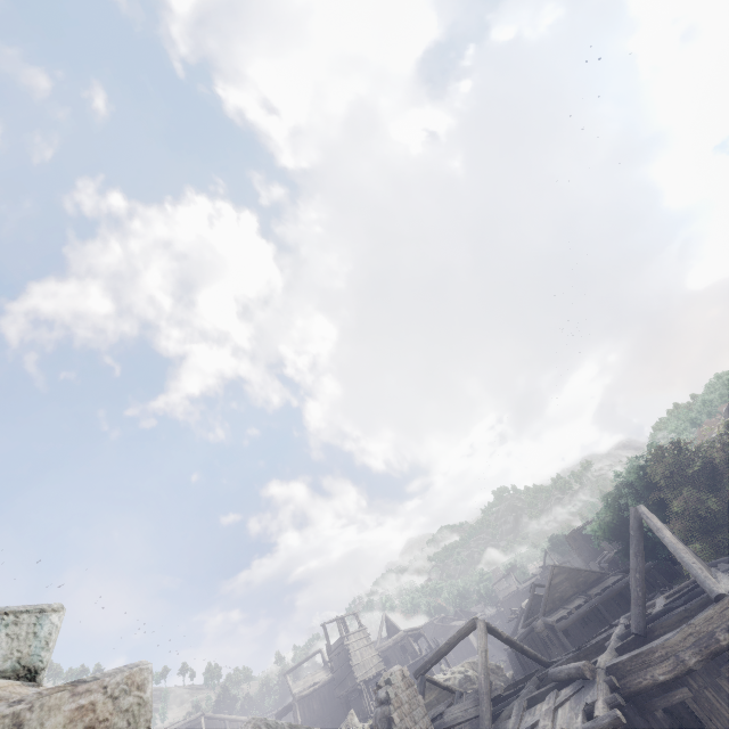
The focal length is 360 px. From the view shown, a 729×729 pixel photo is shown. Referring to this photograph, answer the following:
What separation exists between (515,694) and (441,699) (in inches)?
147

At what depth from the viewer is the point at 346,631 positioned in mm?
40000

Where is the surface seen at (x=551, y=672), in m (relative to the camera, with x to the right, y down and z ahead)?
(7.43, 12.21, 14.45)

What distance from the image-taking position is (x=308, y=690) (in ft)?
133

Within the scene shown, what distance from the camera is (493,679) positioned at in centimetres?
3519

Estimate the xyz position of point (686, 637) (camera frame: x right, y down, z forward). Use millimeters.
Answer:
(9497, 8052, 10758)

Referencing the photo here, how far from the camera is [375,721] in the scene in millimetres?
11734

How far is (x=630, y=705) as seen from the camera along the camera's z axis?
10992mm

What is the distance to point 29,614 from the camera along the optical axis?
2.39 metres

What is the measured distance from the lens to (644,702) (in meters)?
10.9

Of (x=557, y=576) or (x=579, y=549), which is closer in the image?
(x=557, y=576)

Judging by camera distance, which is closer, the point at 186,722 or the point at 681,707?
the point at 681,707

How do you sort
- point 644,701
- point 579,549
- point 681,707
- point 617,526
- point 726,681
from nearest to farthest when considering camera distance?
point 726,681
point 644,701
point 681,707
point 617,526
point 579,549

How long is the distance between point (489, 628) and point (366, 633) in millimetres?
25757

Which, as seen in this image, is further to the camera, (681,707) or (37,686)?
(681,707)

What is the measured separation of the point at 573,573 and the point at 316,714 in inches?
1224

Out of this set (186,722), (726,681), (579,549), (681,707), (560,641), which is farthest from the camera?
(579,549)

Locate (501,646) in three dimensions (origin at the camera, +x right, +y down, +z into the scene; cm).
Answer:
(2690, 5525, 7144)

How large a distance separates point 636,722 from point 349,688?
3210 cm

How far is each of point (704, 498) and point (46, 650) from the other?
29.8 metres

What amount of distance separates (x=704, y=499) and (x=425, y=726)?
20306 mm

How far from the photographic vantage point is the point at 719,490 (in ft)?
71.2

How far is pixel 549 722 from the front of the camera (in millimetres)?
10805
